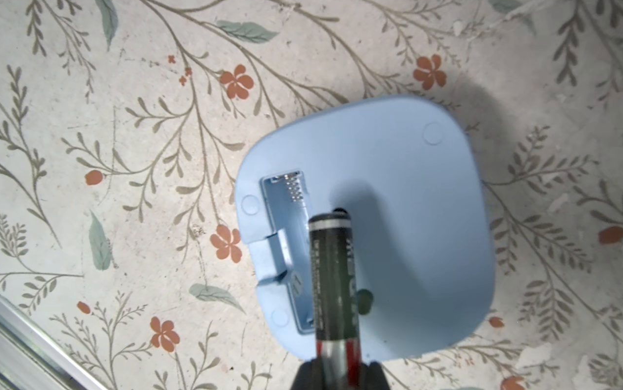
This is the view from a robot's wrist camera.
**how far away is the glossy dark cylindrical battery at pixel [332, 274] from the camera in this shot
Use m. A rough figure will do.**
0.09 m

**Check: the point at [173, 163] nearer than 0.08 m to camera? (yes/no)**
no

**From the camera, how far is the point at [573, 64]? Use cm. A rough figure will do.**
13 cm

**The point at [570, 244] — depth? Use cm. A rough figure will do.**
14 cm

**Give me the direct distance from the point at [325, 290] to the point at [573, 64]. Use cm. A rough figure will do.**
13 cm

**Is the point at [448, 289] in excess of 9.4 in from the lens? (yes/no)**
no

